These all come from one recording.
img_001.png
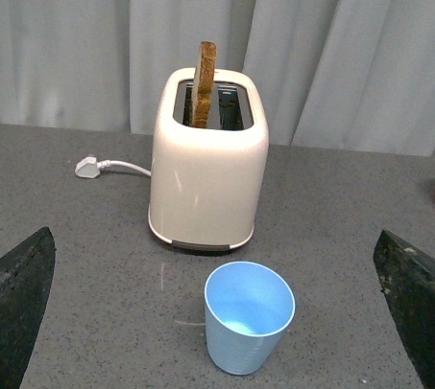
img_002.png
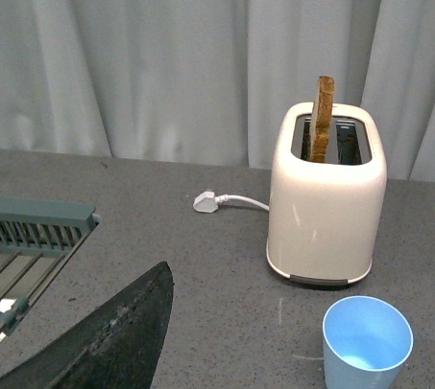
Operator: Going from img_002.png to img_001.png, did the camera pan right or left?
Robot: right
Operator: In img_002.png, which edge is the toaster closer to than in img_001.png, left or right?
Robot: right
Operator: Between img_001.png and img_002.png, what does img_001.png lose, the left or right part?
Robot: left
